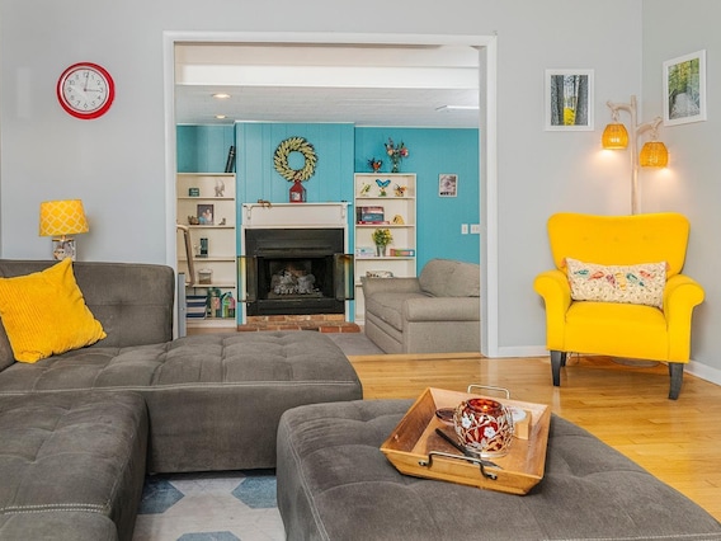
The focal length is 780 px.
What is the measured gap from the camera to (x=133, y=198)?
4.95 metres

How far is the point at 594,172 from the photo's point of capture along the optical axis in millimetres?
5294

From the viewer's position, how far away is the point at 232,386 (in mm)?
2930

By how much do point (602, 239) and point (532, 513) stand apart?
3.53 m

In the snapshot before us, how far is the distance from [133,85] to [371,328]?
13.2ft

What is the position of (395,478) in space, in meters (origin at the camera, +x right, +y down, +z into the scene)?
(0.08, 0.49, 1.83)

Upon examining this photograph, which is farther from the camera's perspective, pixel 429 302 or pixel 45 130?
pixel 429 302

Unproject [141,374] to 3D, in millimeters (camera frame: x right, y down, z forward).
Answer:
(-837, 395, 2992)

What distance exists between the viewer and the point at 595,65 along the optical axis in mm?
5255

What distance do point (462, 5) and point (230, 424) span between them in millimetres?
3431

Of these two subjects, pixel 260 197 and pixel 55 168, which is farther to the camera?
pixel 260 197

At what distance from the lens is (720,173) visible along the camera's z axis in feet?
14.5

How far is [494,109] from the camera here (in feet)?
17.0

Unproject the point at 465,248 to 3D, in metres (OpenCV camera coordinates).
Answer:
(1.35, -0.29, 10.03)

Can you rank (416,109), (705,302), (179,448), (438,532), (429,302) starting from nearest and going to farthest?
(438,532) → (179,448) → (705,302) → (429,302) → (416,109)

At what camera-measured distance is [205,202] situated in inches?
377

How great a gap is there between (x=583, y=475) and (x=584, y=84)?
12.9 ft

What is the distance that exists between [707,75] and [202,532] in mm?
3833

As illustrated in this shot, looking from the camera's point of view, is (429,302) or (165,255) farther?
(429,302)

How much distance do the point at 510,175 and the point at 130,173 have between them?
2.48m

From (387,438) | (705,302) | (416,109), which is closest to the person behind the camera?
(387,438)

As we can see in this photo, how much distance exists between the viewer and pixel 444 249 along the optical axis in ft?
32.7

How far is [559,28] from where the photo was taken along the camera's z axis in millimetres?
5229
